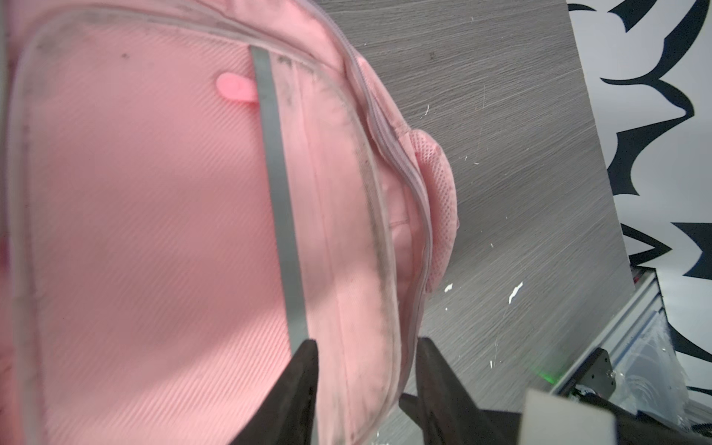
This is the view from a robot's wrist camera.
deeper object, the spot at (548, 331) vs the spot at (161, 92): The spot at (548, 331).
the spot at (507, 308) camera range: 13 inches.
range to the spot at (547, 277): 14 inches.
the spot at (434, 421) camera distance: 3 inches.
